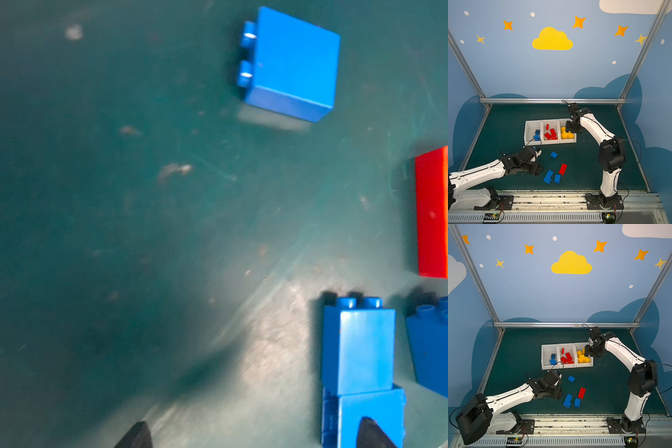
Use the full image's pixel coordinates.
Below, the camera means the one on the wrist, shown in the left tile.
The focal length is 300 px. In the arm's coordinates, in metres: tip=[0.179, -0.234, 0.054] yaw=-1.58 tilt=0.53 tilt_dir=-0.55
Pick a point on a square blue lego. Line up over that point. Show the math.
Square blue lego: at (288, 65)
Where the gripper would land: (220, 362)
Offset right in the image ~ 0.026 m
Offset up in the image ~ 0.123 m
Image right, in the arm's axes = (cos(yaw), sin(yaw)) = (cos(-1.58), sin(-1.58)) = (-0.009, -1.000)
Image up, in the arm's axes = (-sin(yaw), cos(yaw)) = (1.000, -0.009)
Move = offset right * image right + offset up * image up = 0.026 * (-0.009, -1.000) + 0.123 * (1.000, -0.009) = (0.123, -0.027) m
Goal = tip + move = (0.179, -0.234) + (0.123, -0.027) = (0.302, -0.261) m
Distance to move = sqrt(0.123**2 + (-0.027)**2) = 0.126 m
Lined up already (within 0.02 m)? 0.126 >= 0.02, so no
